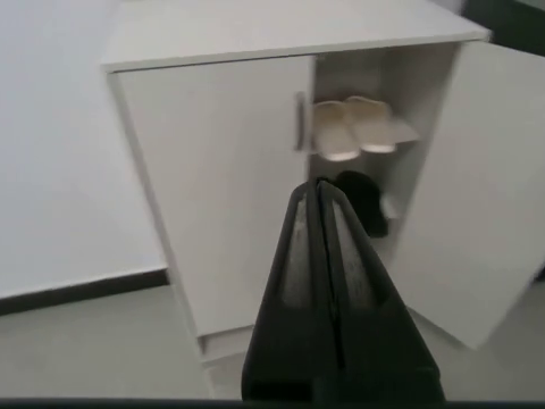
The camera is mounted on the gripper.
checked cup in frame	false
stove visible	false
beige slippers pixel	(357, 125)
